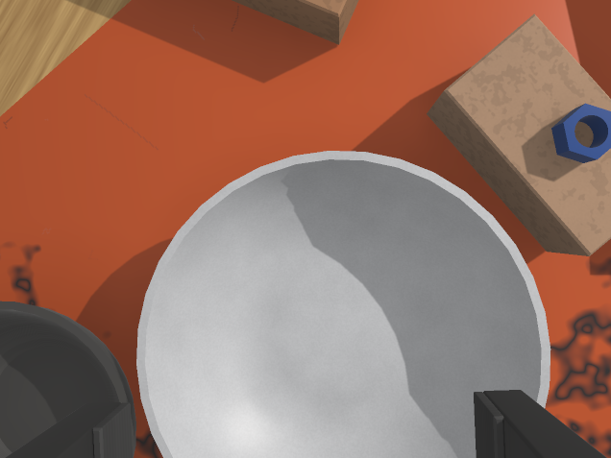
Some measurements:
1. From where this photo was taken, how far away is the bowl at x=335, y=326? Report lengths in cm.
approximately 18.4 centimeters
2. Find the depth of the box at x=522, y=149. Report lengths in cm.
approximately 15.0 centimeters
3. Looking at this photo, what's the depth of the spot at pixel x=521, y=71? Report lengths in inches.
approximately 5.9 inches
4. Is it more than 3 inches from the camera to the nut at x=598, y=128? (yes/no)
yes
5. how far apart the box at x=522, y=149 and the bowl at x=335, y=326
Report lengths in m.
approximately 0.097 meters
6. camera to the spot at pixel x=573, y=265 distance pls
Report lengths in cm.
approximately 18.1 centimeters
